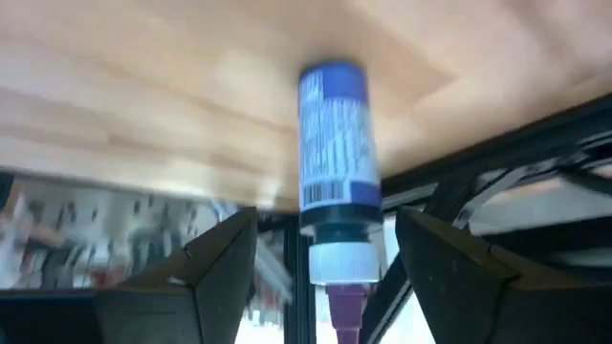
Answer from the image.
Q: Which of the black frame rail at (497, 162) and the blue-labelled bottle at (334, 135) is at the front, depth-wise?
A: blue-labelled bottle
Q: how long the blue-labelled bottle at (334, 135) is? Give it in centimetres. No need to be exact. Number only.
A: 10
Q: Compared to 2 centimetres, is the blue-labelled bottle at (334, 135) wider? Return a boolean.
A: true
